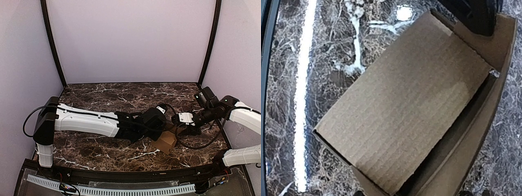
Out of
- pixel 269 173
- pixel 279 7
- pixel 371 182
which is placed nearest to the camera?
pixel 371 182

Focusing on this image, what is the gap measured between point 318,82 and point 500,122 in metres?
0.204

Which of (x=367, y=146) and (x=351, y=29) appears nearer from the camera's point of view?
(x=367, y=146)

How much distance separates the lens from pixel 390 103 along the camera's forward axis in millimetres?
132

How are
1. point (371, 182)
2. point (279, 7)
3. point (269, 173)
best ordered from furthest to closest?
point (279, 7) > point (269, 173) > point (371, 182)

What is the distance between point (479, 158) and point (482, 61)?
0.459ft

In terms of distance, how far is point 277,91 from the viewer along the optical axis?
0.229 metres

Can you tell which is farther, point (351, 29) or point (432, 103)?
point (351, 29)

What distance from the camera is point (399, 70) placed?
13.6 cm

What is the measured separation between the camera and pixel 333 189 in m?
0.223

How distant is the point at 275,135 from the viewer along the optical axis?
0.735 ft

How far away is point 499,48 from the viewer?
0.120 meters

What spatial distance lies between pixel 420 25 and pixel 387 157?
0.083 metres

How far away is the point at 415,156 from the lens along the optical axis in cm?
12.8

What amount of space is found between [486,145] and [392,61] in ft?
0.543

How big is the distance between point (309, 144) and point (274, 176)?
0.179 feet

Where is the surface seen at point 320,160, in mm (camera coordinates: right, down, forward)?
(-73, 63, 225)

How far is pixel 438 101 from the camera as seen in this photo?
133 millimetres

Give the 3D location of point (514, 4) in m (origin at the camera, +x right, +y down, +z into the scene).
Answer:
(0.165, -0.124, 0.268)

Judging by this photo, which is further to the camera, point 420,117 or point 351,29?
point 351,29

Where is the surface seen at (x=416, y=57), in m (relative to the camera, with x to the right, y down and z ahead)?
(0.015, -0.024, 0.138)

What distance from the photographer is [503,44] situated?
116mm

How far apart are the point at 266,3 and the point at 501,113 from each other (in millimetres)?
307
